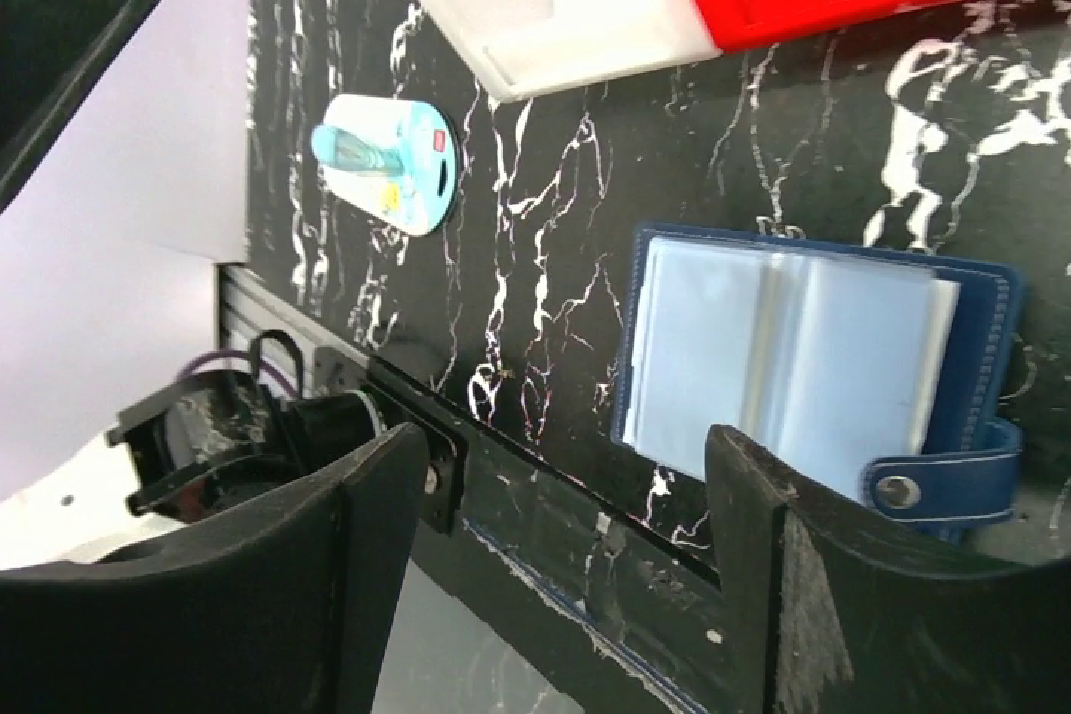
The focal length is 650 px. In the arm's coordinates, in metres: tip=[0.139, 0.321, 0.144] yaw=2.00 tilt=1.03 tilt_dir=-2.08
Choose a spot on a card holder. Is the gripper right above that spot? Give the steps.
Card holder: pixel (942, 490)
Spot straight below the gripper: (791, 386)
Gap right in the picture ≈ 0.059 m
Gap up in the picture ≈ -0.019 m
Picture right, in the arm's axes = (cos(yaw), sin(yaw)) = (cos(2.00), sin(2.00)) = (-0.416, 0.909)
Picture up, in the arm's axes = (-sin(yaw), cos(yaw)) = (-0.909, -0.416)
Move = gap right × picture right + gap up × picture up = 0.059 × (-0.416, 0.909) + (-0.019) × (-0.909, -0.416) = (-0.007, 0.062) m
Target = tip + move = (0.139, 0.321) + (-0.007, 0.062) = (0.132, 0.383) m
Length of the move = √((-0.007)² + 0.062²) = 0.062 m
Lined up (within 0.02 m)? 0.062 ≥ 0.02, so no
